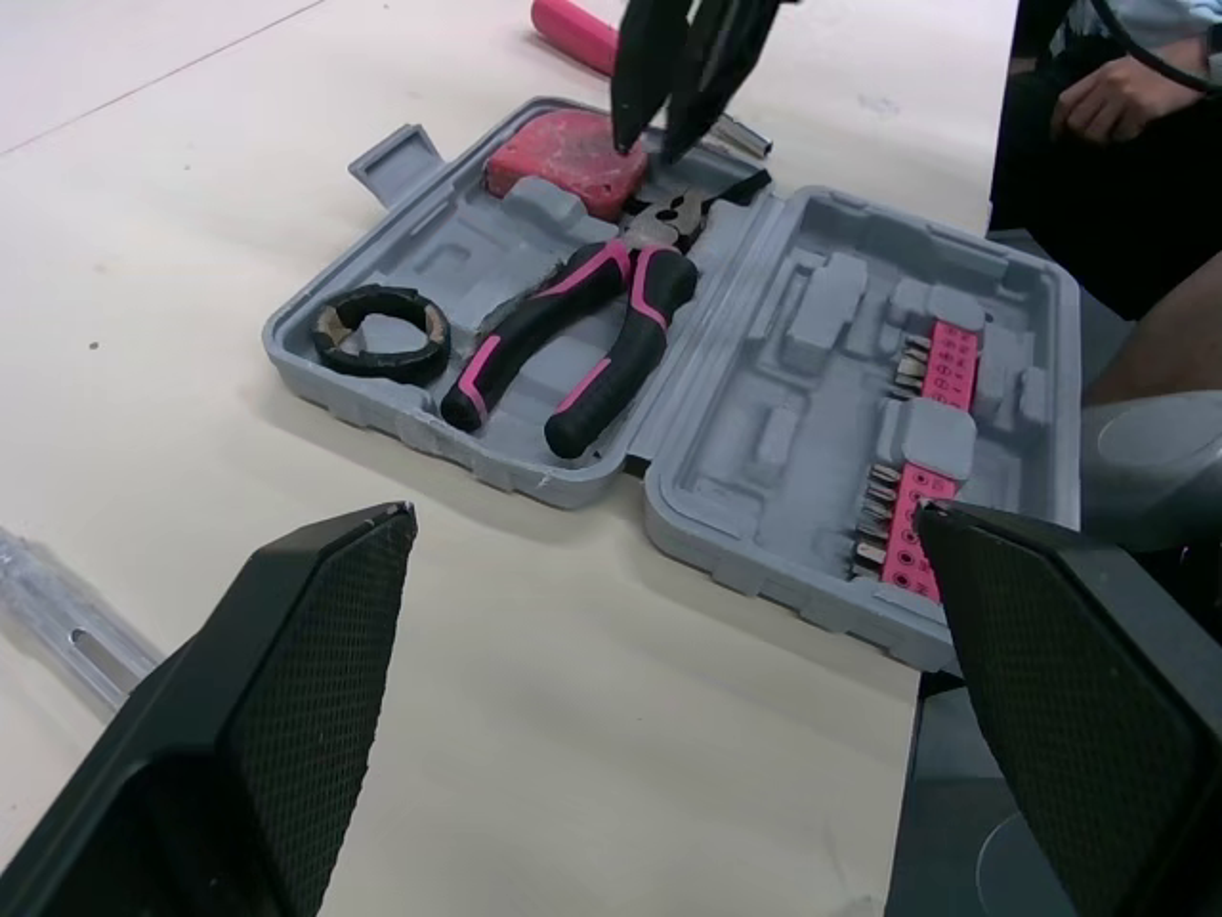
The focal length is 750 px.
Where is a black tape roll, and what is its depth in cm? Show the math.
Pixel: (413, 367)
Edge pixels: (315, 322), (449, 342)
Span in the image = √((449 − 315)² + (342 − 322)²) = 135 px
Real span ≈ 4.4 cm
Depth = focal length × real span / span in the image = 750 × 4.4 / 135 = 24.4 cm
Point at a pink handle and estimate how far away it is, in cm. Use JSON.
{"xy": [583, 37], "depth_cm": 42.0}
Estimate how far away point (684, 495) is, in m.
0.207
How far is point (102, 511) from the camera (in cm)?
21.0
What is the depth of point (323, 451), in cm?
23.0
